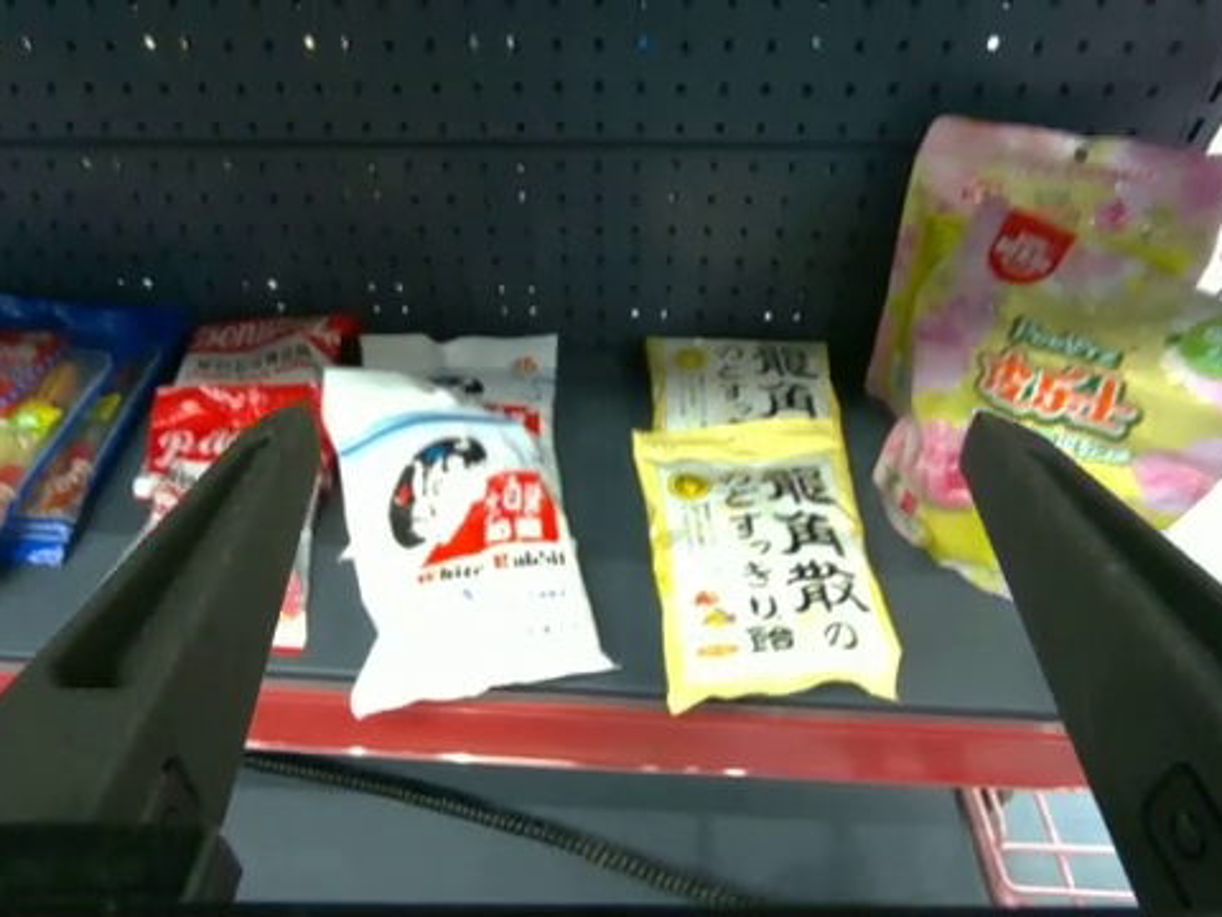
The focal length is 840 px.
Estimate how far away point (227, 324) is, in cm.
52.3
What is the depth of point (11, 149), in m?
0.45
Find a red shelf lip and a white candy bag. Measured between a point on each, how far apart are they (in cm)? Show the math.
Red shelf lip: at (770, 742), depth ≈ 37.4 cm
White candy bag: at (459, 526), depth ≈ 39.4 cm
Difference across the image ≈ 17.0 cm
Depth difference = 39.4 − 37.4 = 2.0 cm
Straight-line distance = √(difference across the image² + depth difference²) = √(17.0² + 2.0²) = 17.1 cm
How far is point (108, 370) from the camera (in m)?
0.49
